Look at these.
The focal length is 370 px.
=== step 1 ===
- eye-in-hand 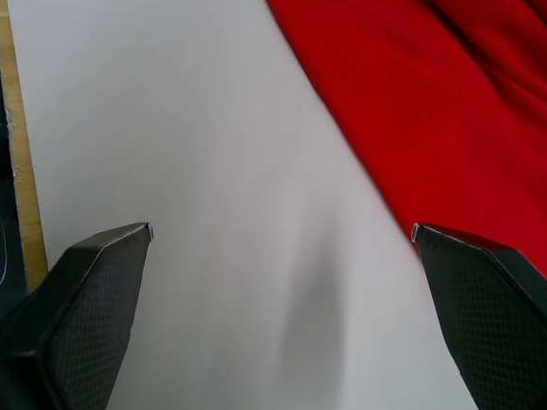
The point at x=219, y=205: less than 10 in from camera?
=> yes
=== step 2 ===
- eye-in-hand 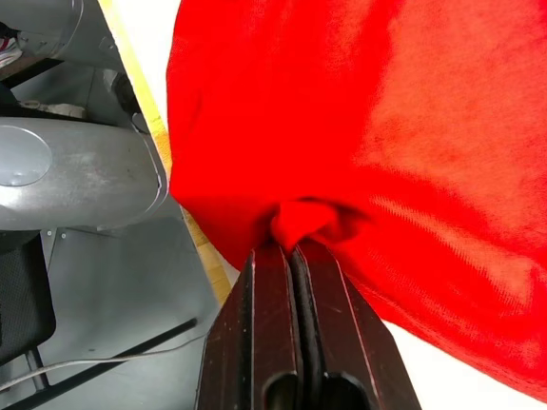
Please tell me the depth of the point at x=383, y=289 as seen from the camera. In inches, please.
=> 3.8
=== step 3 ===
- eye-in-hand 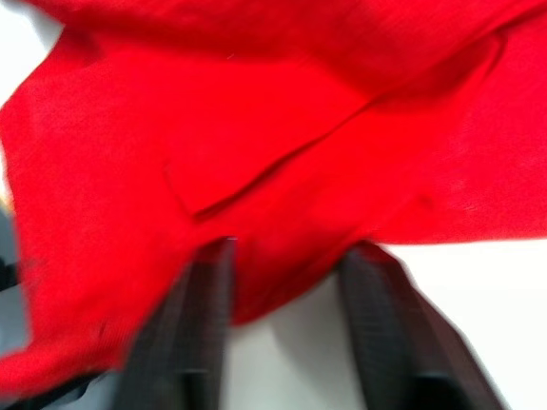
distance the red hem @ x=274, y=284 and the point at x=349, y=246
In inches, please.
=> 0.8
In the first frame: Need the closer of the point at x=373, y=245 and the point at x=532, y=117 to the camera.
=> point at x=373, y=245
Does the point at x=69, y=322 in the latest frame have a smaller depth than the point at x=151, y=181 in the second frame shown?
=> yes
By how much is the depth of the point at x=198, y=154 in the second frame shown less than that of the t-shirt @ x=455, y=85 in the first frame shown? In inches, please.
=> 3.4
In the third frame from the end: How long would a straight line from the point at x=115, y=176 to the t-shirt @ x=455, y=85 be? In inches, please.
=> 6.4
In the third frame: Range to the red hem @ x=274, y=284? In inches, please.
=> 3.6
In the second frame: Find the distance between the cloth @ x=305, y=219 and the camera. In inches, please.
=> 3.5
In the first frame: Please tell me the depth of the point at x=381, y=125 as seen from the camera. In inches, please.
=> 6.7
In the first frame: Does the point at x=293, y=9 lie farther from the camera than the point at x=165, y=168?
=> yes
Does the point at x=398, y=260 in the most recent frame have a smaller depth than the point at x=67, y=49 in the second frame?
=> yes
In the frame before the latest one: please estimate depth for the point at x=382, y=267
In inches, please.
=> 3.8
